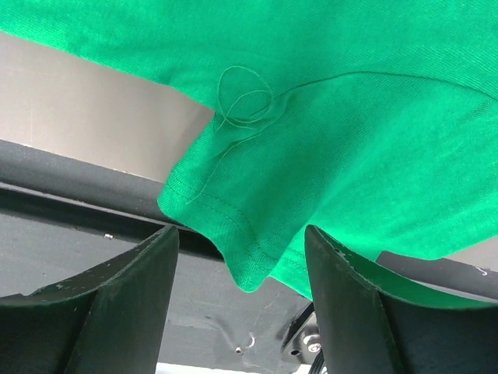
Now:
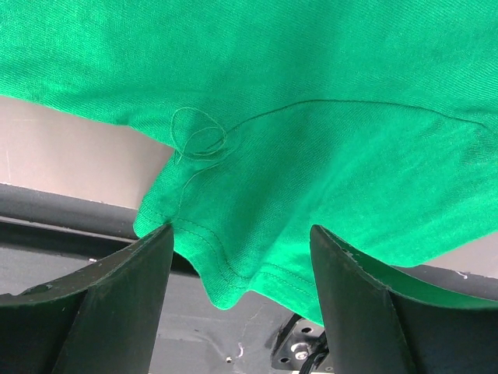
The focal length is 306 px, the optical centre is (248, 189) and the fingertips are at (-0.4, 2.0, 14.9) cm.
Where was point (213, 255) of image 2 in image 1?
[240, 235]
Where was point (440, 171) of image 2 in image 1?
[477, 159]
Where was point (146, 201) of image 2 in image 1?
[176, 172]
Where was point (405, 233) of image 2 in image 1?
[433, 223]
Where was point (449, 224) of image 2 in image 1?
[478, 216]
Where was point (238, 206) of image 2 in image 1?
[271, 183]
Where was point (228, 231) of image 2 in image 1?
[258, 210]
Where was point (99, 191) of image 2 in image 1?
[125, 158]
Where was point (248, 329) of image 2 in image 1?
[261, 319]
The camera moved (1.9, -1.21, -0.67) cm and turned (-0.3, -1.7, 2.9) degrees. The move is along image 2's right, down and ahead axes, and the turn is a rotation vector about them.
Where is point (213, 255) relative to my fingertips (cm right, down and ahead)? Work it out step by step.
Same point in image 1: (240, 235)
Lens distortion: small
Corrected for the turn = (240, 235) rotated by (0.3, 1.7, -2.9) degrees = (251, 233)
Parallax in x = 251 - 213 = 38 px
Pixels from centre = 251 - 248 = 3 px
Depth = (focal length · move right - pixels from centre · move ahead) / parallax = (306 · 1.9 - 3 · (-0.67)) / 38 = (581.4 - (-2.01)) / 38 = 583.41 / 38 = 15.4 cm
Right of the camera = (x - centre x) · depth / focal length = (213 - 248) · 15.4 / 306 = -1.8 cm
Down from the camera = (y - centre y) · depth / focal length = (255 - 189) · 15.4 / 306 = 3.3 cm
Offset = (right, down, depth) - fingertips = (-1.8, 3.3, 15.4) - (-0.4, 2.0, 14.9) = (-1.4, 1.3, 0.5) cm
Between the fingers? maybe
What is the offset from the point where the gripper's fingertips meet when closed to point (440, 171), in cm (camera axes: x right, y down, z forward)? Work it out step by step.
Same point in image 1: (477, 159)
Lens distortion: small
Corrected for the turn = (477, 159) rotated by (0.3, 1.7, -2.9) degrees = (490, 145)
Parallax in x = 490 - 440 = 50 px
Pixels from centre = 490 - 248 = 242 px
Depth = (focal length · move right - pixels from centre · move ahead) / parallax = (306 · 1.9 - 242 · (-0.67)) / 50 = (581.4 - (-162.14)) / 50 = 743.54 / 50 = 14.9 cm
Right of the camera = (x - centre x) · depth / focal length = (440 - 248) · 14.9 / 306 = 9.3 cm
Down from the camera = (y - centre y) · depth / focal length = (171 - 189) · 14.9 / 306 = -0.9 cm
Offset = (right, down, depth) - fingertips = (9.3, -0.9, 14.9) - (-0.4, 2.0, 14.9) = (9.7, -2.9, 0.0) cm
Between the fingers? no
